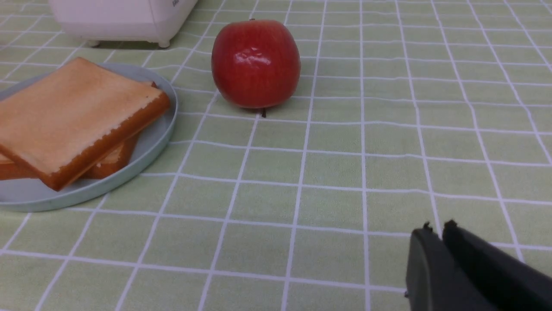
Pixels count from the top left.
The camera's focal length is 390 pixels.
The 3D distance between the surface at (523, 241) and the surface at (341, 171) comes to 130 mm.
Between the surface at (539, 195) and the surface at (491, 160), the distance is 43 mm.
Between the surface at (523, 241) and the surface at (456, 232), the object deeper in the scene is the surface at (523, 241).
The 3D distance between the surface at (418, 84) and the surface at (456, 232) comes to 319 mm.
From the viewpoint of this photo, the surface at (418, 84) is 394 mm away.
